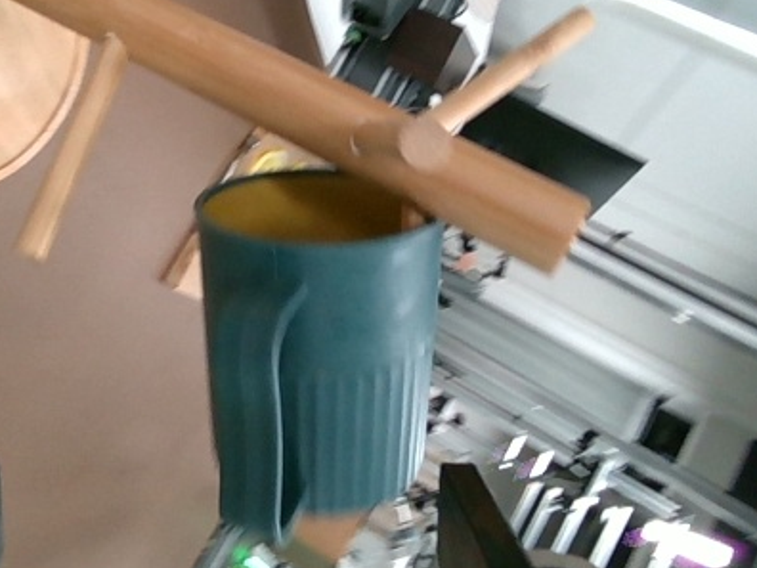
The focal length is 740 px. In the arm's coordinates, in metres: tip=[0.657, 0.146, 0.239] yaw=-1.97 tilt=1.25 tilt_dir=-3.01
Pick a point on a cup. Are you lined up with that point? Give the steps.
Cup: at (322, 360)
Going straight down, the gripper lands: left of the picture
Error right in the picture: about 0.041 m
Error up in the picture: about -0.024 m
Picture right, in the arm's axes = (cos(yaw), sin(yaw)) = (cos(-1.97), sin(-1.97)) = (-0.389, -0.921)
Picture up, in the arm's axes = (-sin(yaw), cos(yaw)) = (0.921, -0.389)
Move = error right * picture right + error up * picture up = 0.041 * (-0.389, -0.921) + (-0.024) * (0.921, -0.389) = (-0.038, -0.028) m
New position = tip + move = (0.657, 0.146) + (-0.038, -0.028) = (0.619, 0.118) m
Distance to move = sqrt((-0.038)^2 + (-0.028)^2) = 0.047 m
Lined up (within 0.02 m)? 0.047 >= 0.02, so no
